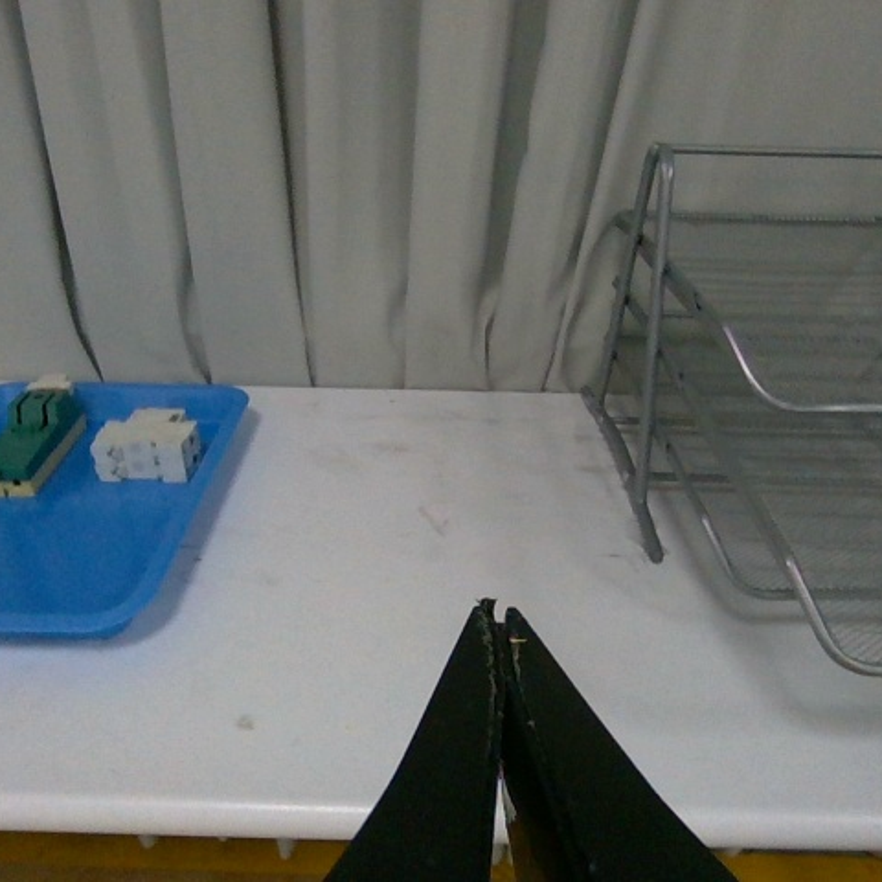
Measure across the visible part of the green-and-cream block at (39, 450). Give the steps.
Actual size ≈ 5.8 cm
Opposite edges: (5, 425), (58, 464)
Size in pixels = √((58 − 5)² + (464 − 425)²) = 66 px
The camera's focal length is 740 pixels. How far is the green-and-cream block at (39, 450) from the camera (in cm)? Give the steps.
Distance = focal length × actual size / size in pixels = 740 × 5.8 / 66 = 65.0 cm
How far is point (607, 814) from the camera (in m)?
0.064
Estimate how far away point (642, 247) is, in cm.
61.3
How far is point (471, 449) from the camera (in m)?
0.666
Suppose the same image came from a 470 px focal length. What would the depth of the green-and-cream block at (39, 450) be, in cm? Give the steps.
Distance = focal length × actual size / size in pixels = 470 × 5.8 / 66 = 41.3 cm
